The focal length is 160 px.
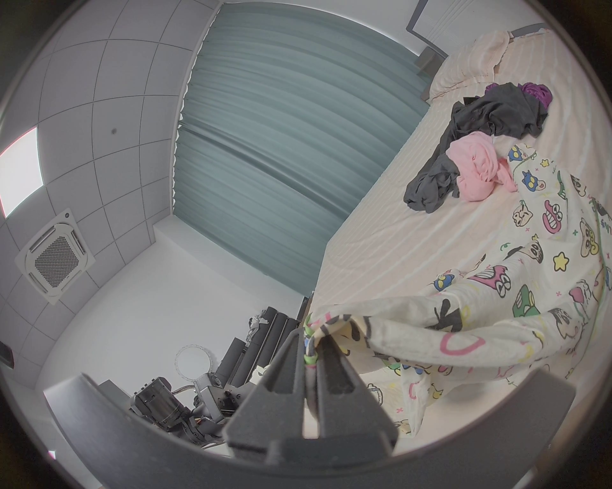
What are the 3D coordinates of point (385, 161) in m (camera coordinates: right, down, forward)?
(0.754, -0.781, 1.355)

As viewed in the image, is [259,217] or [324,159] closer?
[324,159]

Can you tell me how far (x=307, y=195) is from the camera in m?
1.767

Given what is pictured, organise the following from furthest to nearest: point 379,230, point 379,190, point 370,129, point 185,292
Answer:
point 185,292
point 370,129
point 379,190
point 379,230

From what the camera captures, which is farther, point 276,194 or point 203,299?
point 203,299

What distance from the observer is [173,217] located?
8.135 feet

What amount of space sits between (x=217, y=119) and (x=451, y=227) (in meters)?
2.268

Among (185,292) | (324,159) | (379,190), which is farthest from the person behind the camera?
(185,292)

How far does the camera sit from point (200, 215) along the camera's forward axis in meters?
2.350

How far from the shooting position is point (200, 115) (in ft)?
4.792

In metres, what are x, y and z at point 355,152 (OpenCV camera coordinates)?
(0.471, -0.862, 1.392)

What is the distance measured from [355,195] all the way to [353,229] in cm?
65.9

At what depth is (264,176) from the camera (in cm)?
175.6

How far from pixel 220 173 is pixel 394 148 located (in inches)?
78.56

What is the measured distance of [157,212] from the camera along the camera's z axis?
216.4 centimetres

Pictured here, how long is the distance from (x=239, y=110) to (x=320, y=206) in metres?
1.386

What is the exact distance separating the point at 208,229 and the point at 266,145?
1683 mm

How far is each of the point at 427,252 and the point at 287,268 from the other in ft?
7.316

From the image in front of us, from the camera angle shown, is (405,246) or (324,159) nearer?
(405,246)

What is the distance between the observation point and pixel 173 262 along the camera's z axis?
7.701ft

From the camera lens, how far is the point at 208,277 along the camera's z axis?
2391 millimetres

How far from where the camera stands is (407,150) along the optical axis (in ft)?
2.835

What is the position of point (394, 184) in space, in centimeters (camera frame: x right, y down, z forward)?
(50.0, -33.9, 82.7)
